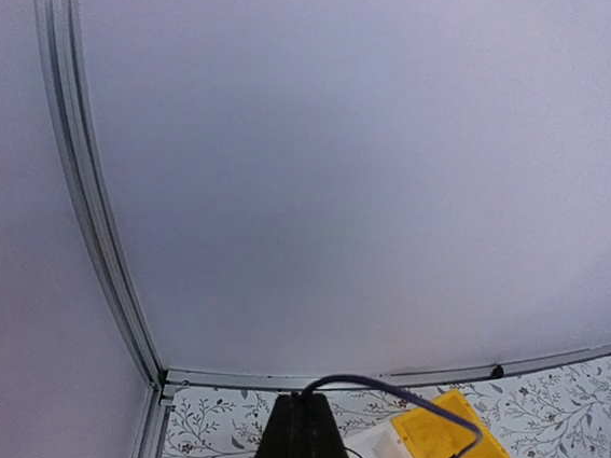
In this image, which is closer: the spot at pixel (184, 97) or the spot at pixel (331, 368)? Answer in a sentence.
I'd say the spot at pixel (184, 97).
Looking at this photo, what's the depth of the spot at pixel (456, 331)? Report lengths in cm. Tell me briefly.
Maybe 53.8 cm.
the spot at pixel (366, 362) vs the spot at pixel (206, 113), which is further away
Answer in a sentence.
The spot at pixel (366, 362) lies farther out.
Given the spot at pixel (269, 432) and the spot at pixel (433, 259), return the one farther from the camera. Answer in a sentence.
It's the spot at pixel (433, 259).
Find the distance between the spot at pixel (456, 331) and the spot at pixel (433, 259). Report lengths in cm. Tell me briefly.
About 17.2 cm, straight-line.
